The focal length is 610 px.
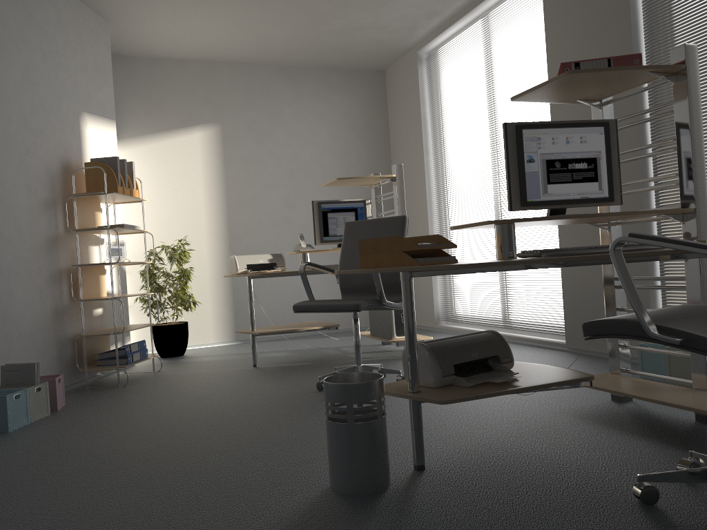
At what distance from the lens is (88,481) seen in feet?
7.61

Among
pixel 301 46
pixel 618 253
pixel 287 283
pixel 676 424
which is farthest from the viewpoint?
pixel 287 283

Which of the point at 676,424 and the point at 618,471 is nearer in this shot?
the point at 618,471

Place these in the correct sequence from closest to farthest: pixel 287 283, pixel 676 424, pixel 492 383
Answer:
pixel 492 383 < pixel 676 424 < pixel 287 283

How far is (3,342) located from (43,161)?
130 centimetres

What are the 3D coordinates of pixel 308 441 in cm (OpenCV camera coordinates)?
(-19, 76, 265)

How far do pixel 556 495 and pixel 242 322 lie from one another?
4947 mm

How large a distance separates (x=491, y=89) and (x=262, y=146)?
8.34ft

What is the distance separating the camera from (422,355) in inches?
88.7

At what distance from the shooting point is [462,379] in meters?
2.22

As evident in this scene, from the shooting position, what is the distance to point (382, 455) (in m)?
2.02

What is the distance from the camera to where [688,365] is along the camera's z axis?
10.4ft

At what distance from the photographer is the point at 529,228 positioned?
5.17 meters

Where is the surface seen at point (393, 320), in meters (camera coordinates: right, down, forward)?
(0.31, 0.44, 4.80)

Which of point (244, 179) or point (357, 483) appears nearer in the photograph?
point (357, 483)

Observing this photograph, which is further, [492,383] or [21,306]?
[21,306]

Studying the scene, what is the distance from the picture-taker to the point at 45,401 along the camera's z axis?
3.52 m

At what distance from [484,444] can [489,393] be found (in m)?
0.45

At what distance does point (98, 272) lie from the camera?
4738mm

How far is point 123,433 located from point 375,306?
1.50m

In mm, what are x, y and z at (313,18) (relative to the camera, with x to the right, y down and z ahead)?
(-358, -2226, 5522)

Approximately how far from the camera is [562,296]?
465 centimetres

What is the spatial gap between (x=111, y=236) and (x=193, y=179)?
1.43 metres
